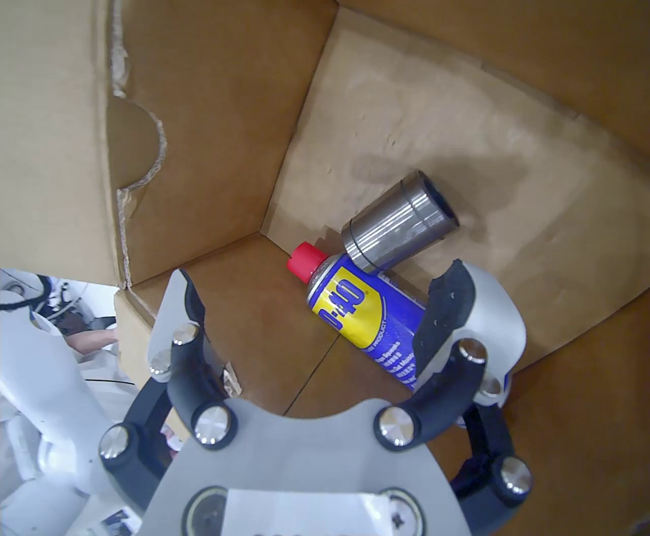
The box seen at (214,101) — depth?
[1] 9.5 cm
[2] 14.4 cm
2
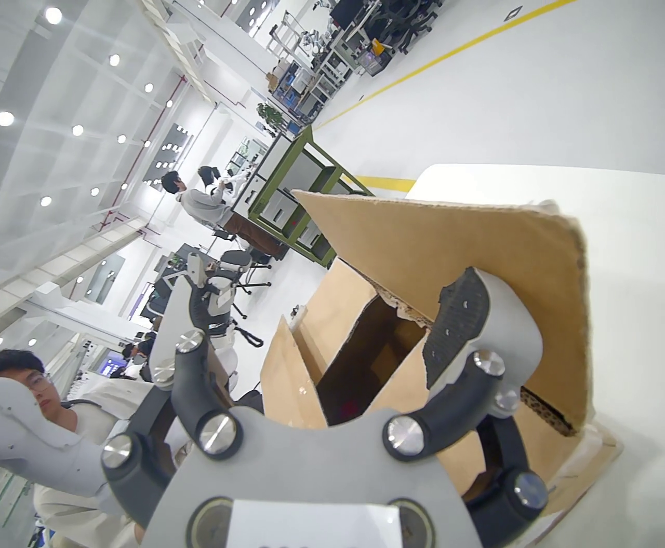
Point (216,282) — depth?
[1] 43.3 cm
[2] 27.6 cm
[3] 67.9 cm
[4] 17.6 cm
1
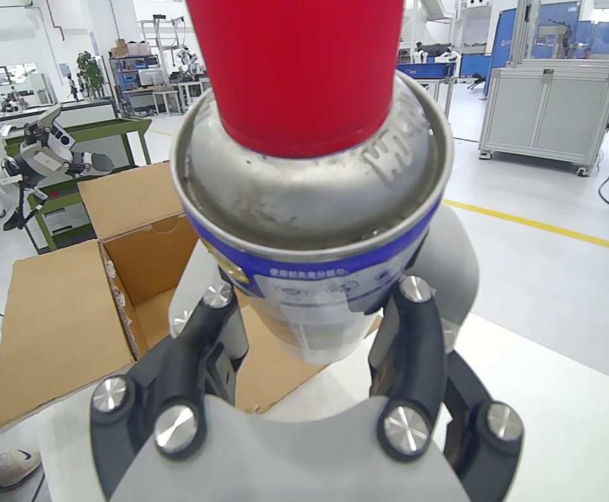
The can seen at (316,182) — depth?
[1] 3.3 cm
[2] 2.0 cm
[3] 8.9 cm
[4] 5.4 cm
4
